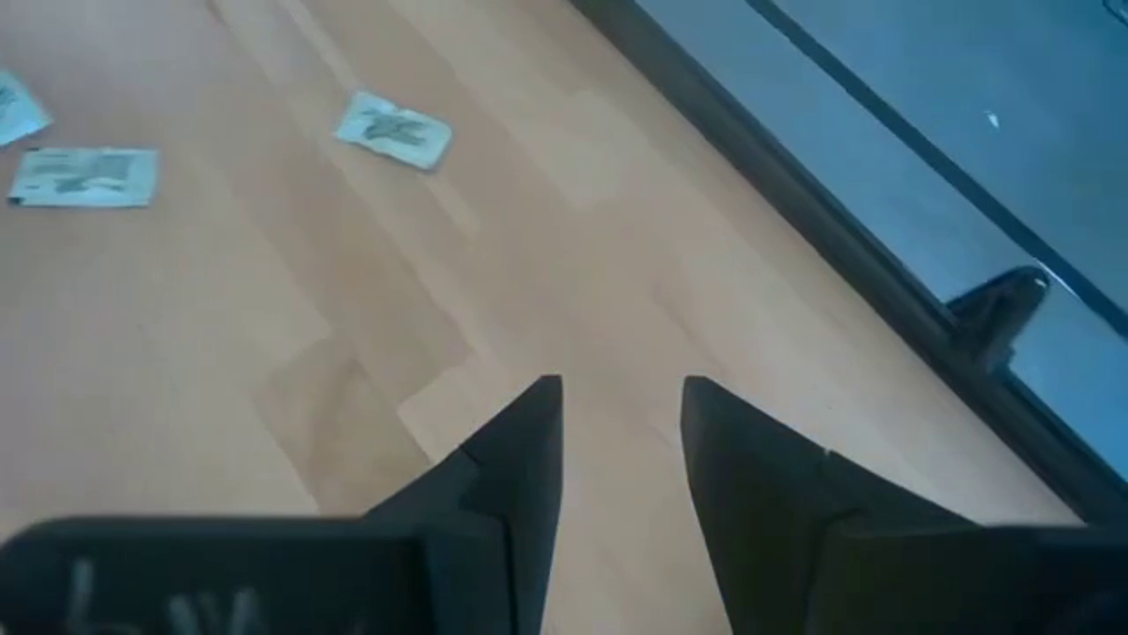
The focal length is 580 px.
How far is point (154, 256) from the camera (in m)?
0.276
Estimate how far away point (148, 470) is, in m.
0.242
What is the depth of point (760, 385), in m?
0.297
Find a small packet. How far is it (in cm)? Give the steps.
Location: (406, 134)
Edges: (345, 113), (444, 148)
Apparent size = √((444 − 345)² + (148 − 113)²) = 105 px
Physical size ≈ 6.0 cm
Distance = focal length × physical size ÷ apparent size = 580 × 6.0 ÷ 105 = 33.1 cm
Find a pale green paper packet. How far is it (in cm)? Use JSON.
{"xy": [32, 120], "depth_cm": 29.2}
